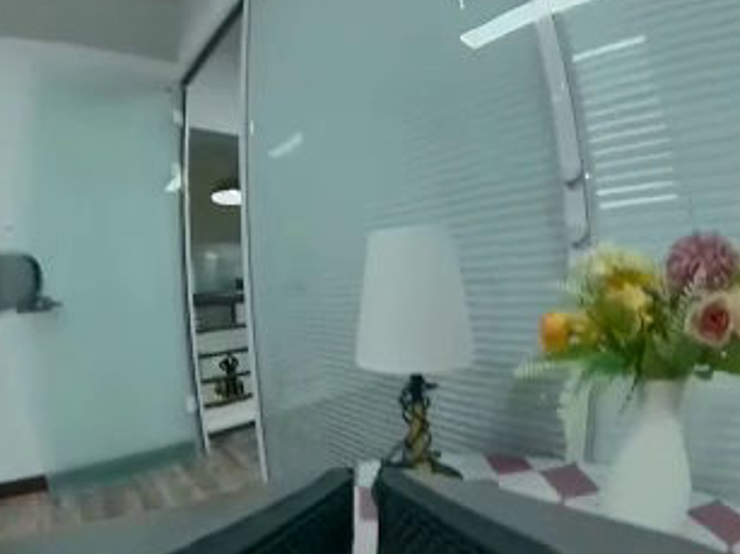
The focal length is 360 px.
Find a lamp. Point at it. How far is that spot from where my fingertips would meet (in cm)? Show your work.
Where the fingertips would meet: at (340, 456), depth ≈ 10.7 cm
Lamp: at (415, 323), depth ≈ 41.5 cm
Forward = object depth - fingertip depth = 41.5 - 10.7 = 30.8 cm
Right of the fingertips ≈ 6.8 cm
Down from the fingertips ≈ -0.8 cm
Total distance = √(forward² + right² + down²) = √(30.8² + 6.8² + (-0.8)²) = 31.6 cm
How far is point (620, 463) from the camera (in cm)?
32.9
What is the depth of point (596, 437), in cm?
50.1
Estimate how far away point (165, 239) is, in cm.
199.3
